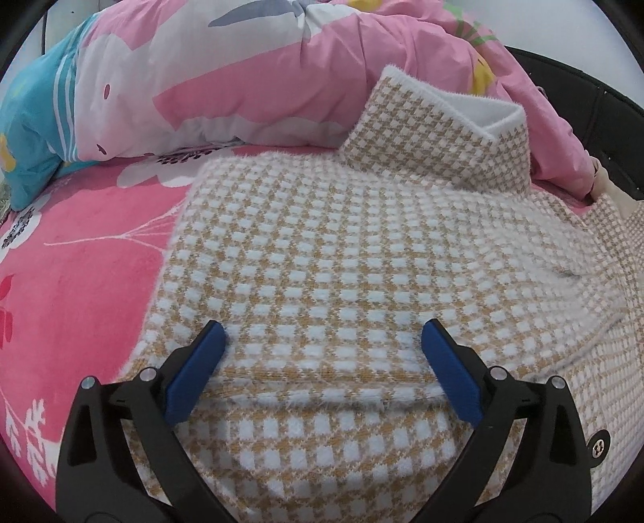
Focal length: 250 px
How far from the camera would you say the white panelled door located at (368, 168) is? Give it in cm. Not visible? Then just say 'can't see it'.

can't see it

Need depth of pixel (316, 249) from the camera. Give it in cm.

14.5 cm

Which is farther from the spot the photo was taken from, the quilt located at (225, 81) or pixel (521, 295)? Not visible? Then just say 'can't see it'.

the quilt located at (225, 81)

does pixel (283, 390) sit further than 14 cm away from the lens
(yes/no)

no

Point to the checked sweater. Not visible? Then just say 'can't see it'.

(322, 250)

